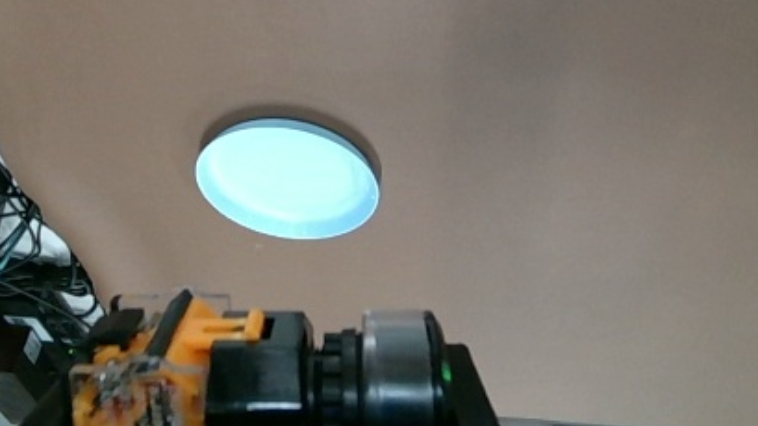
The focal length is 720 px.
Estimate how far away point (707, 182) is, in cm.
65.8
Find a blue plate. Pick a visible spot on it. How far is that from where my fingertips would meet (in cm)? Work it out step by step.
Where the fingertips would meet: pixel (271, 371), depth ≈ 16.4 cm
Blue plate: pixel (286, 176), depth ≈ 72.9 cm
Ahead = object depth − fingertip depth = 72.9 − 16.4 = 56.5 cm
Right of the fingertips ≈ -2.2 cm
Down from the fingertips ≈ 0.8 cm
Straight-line distance = √(ahead² + right² + down²) = √(56.5² + (-2.2)² + 0.8²) = 56.5 cm
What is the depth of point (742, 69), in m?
0.56
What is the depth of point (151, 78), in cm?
65.5
